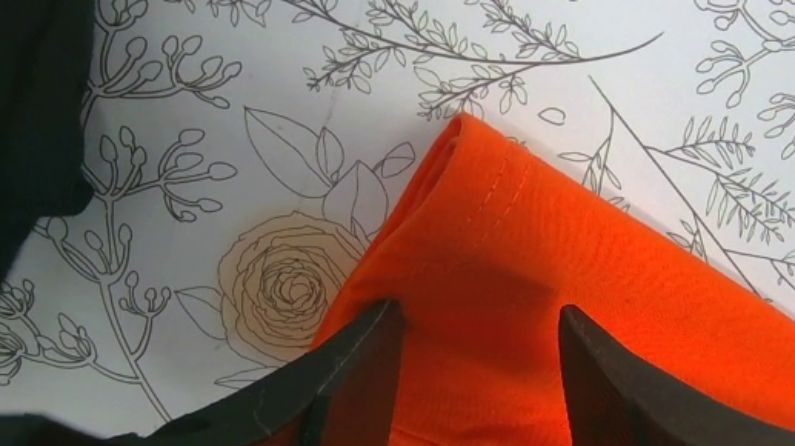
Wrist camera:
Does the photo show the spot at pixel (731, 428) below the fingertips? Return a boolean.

True.

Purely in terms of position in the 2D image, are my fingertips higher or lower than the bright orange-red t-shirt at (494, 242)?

Lower.

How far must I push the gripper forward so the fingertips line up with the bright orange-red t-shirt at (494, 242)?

0.011m.

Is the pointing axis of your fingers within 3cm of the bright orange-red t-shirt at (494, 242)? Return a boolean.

True

